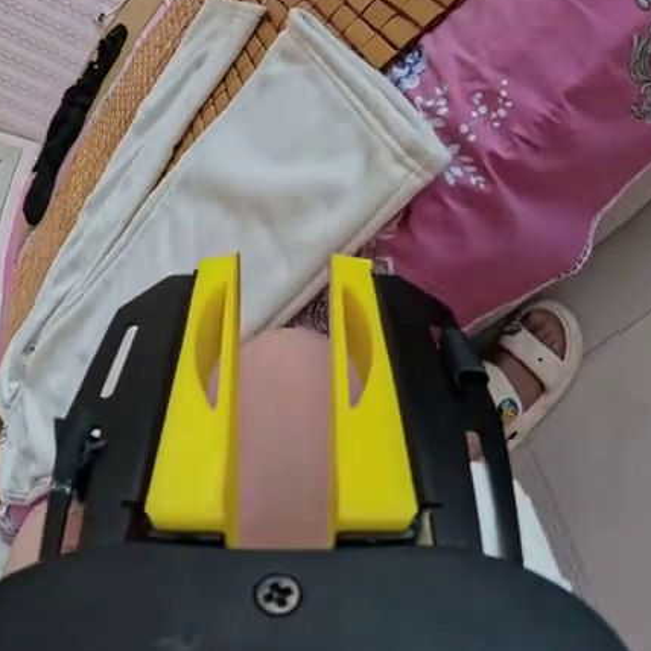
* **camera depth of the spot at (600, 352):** 543 mm
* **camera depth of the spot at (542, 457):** 575 mm
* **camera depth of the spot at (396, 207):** 232 mm
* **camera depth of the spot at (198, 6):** 557 mm
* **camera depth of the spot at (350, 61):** 268 mm
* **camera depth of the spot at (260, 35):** 381 mm
